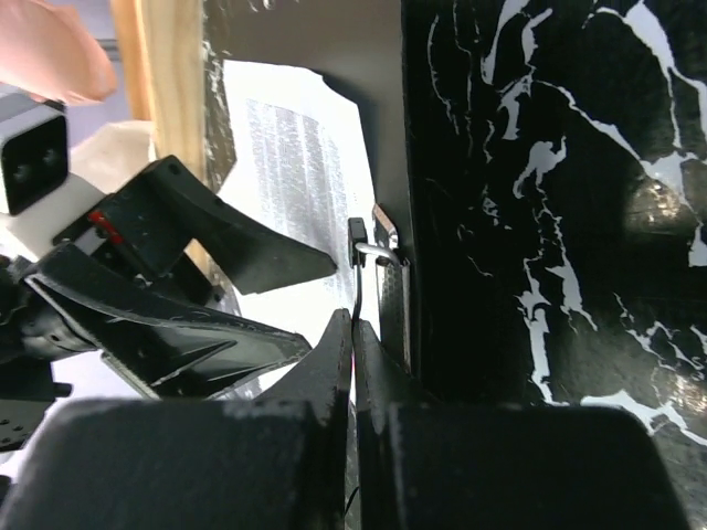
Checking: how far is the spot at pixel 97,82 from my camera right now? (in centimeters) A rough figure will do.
58
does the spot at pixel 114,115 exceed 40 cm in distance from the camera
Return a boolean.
True
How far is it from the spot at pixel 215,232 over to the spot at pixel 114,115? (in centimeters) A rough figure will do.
53
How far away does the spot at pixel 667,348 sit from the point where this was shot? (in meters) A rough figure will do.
0.11
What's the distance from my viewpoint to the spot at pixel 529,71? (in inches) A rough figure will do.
5
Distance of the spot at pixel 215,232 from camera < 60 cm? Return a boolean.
True
